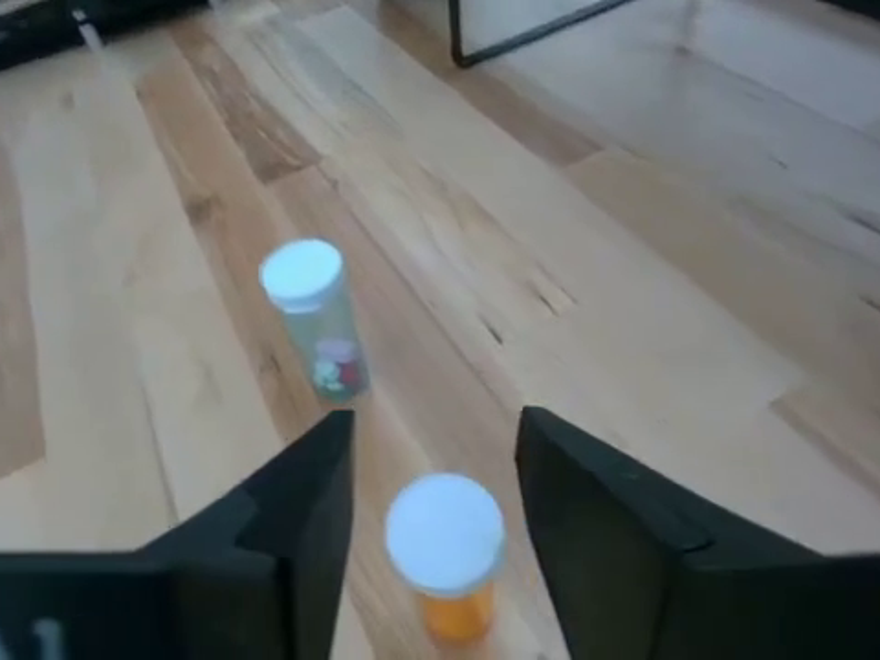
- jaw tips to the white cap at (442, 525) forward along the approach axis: 0.5 in
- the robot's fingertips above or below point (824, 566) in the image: above
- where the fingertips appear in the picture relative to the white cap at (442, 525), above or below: above
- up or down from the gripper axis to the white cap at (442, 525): down
